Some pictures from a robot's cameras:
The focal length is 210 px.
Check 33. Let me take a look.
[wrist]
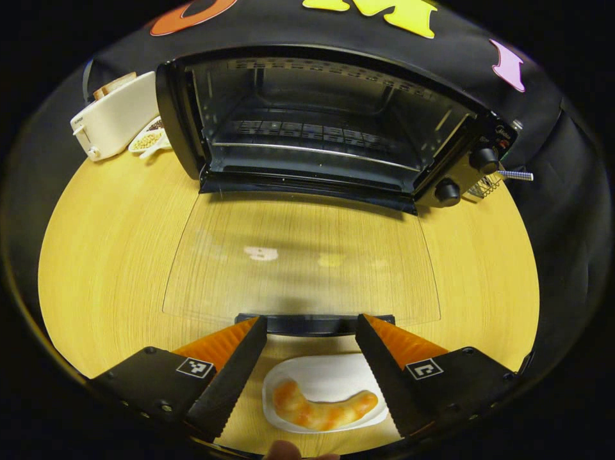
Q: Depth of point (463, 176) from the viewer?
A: approx. 17.6 cm
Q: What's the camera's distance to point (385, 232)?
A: approx. 24.0 cm
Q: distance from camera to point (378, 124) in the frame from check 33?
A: approx. 30.6 cm
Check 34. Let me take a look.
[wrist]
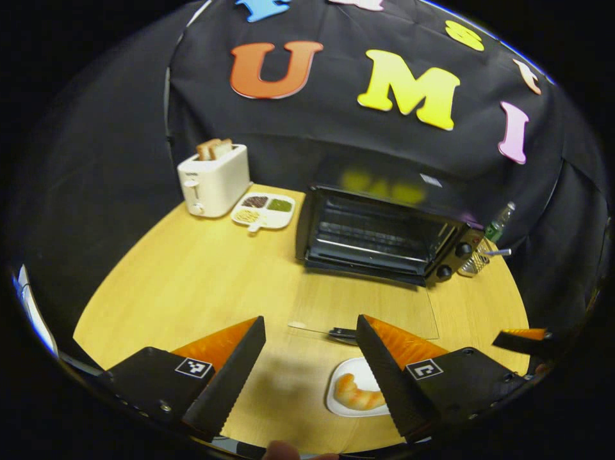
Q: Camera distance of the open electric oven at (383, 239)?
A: approx. 43.9 cm
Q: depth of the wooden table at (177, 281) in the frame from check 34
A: approx. 32.7 cm
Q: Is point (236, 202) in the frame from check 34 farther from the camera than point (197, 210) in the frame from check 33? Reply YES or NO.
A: YES
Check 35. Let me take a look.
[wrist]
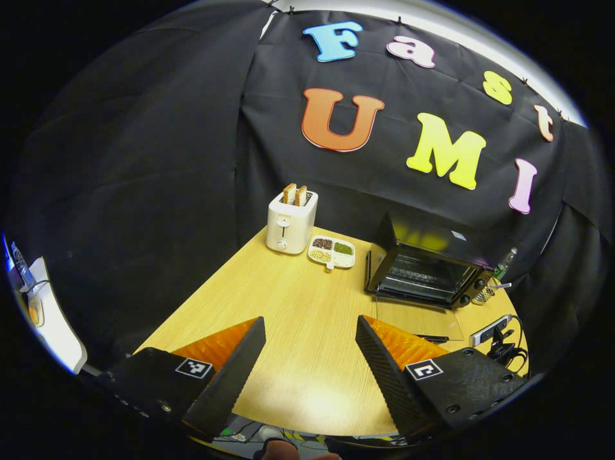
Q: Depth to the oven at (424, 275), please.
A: approx. 54.9 cm
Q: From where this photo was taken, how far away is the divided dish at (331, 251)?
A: approx. 65.6 cm
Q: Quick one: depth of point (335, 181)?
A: approx. 78.7 cm
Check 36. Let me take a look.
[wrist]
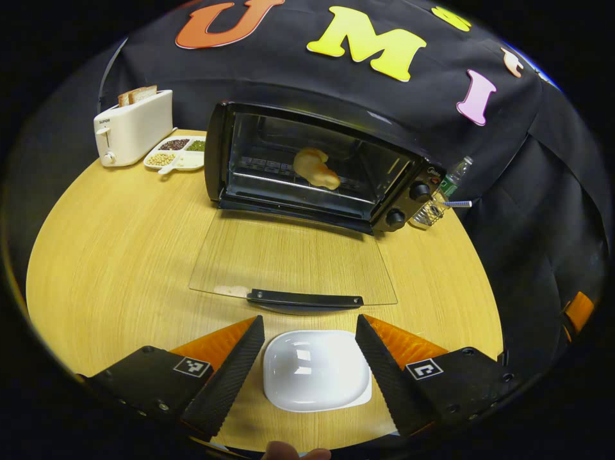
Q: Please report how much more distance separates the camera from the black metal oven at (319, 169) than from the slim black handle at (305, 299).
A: approx. 9.3 cm
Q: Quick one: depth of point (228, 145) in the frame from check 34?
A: approx. 49.7 cm
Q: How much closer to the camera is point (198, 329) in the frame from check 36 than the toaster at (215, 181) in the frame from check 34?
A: 23.8 cm
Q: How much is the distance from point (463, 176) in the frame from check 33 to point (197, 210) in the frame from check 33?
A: approx. 31.4 cm
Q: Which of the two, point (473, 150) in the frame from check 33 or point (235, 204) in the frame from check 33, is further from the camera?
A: point (235, 204) in the frame from check 33
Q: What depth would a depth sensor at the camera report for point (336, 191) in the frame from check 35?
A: approx. 80.4 cm
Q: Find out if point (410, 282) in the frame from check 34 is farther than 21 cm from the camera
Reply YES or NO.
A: YES
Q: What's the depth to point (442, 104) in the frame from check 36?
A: approx. 45.1 cm
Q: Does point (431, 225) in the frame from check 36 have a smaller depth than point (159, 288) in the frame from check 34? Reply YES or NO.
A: NO
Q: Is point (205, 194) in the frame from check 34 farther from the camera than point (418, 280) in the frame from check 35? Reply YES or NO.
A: NO
